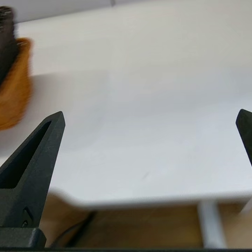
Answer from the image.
**Question:** How far is point x=67, y=39 from me, looking through this camera in cm?
**Answer:** 62.3 cm

**Question:** Estimate how far from the lens point x=142, y=65 is. [cm]
**Answer:** 48.8 cm

**Question:** distance from camera to point x=221, y=74 in cm?
**Answer:** 42.5 cm

**Question:** What is the depth value of point x=160, y=26 in cm?
**Answer:** 58.3 cm

**Question:** From the viewpoint of this shot, is point x=218, y=185 under 64 cm away?
**Answer:** yes

**Question:** Say the depth of point x=227, y=39. [cm]
**Answer:** 49.8 cm

